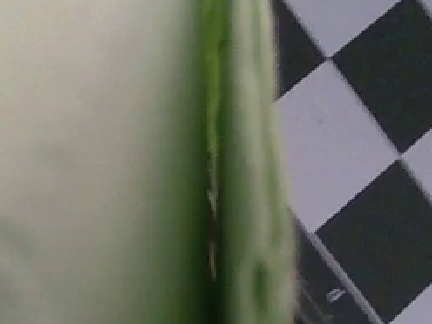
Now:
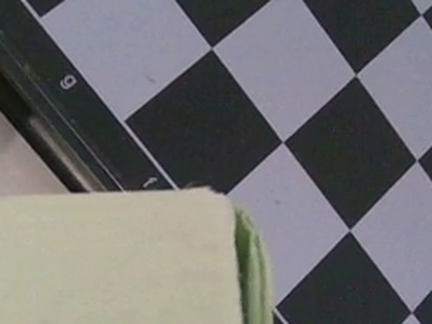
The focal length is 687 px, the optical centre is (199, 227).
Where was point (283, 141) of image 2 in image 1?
[327, 58]
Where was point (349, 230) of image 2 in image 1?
[399, 156]
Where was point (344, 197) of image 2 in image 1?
[395, 120]
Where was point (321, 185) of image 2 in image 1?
[370, 106]
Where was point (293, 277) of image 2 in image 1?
[336, 202]
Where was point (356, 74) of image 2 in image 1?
out of view
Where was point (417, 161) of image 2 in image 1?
out of view
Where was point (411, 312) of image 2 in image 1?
out of view
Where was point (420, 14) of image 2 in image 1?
out of view
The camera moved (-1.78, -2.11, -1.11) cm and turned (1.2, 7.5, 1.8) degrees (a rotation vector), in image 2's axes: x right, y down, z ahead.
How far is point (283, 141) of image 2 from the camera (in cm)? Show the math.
Same point in image 1: (327, 58)
Lens distortion: small
Corrected for the turn = (327, 58) rotated by (-1.2, -7.5, -1.8) degrees = (230, 73)
Shift in y = 73 - 141 = -68 px
Pixels from centre = 73 - 227 = -154 px
Depth = (focal length × move down - pixels from centre × move ahead) / shift = (687 × (-2.11) - (-154) × (-1.11)) / (-68) = (-1449.57 - 170.94) / (-68) = -1620.51 / (-68) = 23.8 cm
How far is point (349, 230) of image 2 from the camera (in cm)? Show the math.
Same point in image 1: (399, 156)
Lens distortion: small
Corrected for the turn = (399, 156) rotated by (-1.2, -7.5, -1.8) degrees = (302, 168)
Shift in y = 168 - 230 = -62 px
Pixels from centre = 168 - 227 = -59 px
Depth = (focal length × move down - pixels from centre × move ahead) / shift = (687 × (-2.11) - (-59) × (-1.11)) / (-62) = (-1449.57 - 65.49) / (-62) = -1515.06 / (-62) = 24.4 cm
